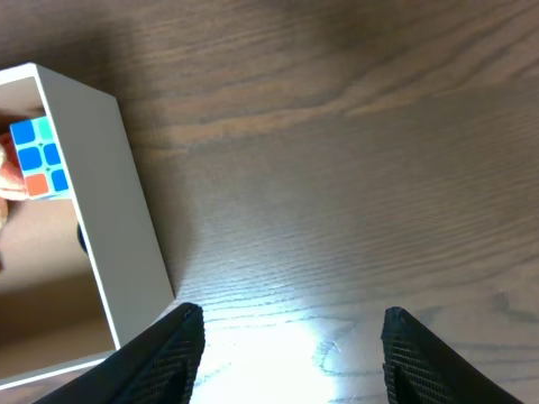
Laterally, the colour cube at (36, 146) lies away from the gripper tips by 0.18 m left.
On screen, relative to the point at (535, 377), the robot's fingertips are higher.
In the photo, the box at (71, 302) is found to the left of the gripper.
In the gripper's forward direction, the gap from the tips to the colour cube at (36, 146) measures 0.18 m.
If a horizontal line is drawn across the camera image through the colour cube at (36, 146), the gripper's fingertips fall below it.
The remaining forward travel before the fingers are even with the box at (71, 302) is 0.18 m.
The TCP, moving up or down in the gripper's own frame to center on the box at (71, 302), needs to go 0.14 m down.
